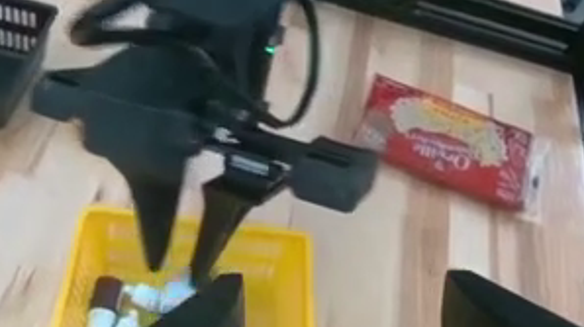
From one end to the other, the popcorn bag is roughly 0.18 meters.
